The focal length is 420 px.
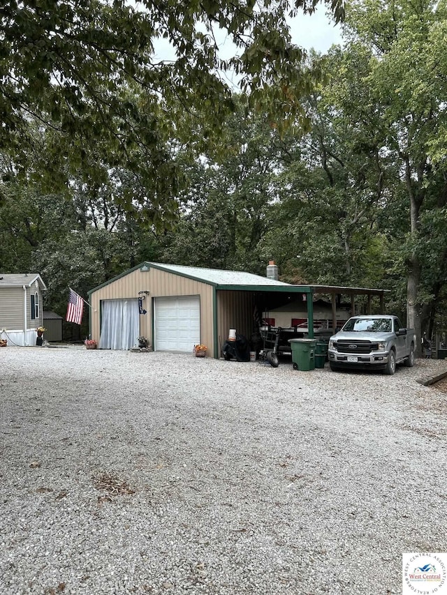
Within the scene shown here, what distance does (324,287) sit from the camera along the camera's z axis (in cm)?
1280

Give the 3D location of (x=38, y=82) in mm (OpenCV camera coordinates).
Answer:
(-2474, -2870, 5629)

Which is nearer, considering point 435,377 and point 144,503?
point 144,503

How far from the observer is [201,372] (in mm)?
11258

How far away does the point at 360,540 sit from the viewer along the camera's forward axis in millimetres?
2977

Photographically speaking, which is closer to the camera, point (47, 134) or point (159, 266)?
point (47, 134)

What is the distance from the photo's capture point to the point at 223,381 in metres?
9.98

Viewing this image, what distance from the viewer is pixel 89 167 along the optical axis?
7.01 m

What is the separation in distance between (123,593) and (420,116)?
18.7 m

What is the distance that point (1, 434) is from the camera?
5117 mm

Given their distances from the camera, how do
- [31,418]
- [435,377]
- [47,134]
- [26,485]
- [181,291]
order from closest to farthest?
[26,485]
[31,418]
[47,134]
[435,377]
[181,291]

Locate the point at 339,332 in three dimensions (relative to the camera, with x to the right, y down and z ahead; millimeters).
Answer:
(3458, 1039, 12547)

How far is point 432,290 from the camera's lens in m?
21.0

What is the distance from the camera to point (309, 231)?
2177 centimetres

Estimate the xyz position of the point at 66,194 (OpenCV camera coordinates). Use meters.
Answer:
(-2.94, -1.94, 7.90)

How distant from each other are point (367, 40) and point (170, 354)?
628 inches

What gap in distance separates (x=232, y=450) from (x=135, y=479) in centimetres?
127

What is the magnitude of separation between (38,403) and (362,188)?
19.7 metres

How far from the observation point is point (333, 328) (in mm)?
14219

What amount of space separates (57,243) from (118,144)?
22757mm

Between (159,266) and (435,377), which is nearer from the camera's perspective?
(435,377)

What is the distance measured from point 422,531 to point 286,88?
14.3ft

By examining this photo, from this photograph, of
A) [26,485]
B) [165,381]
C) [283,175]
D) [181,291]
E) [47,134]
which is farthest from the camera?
[283,175]
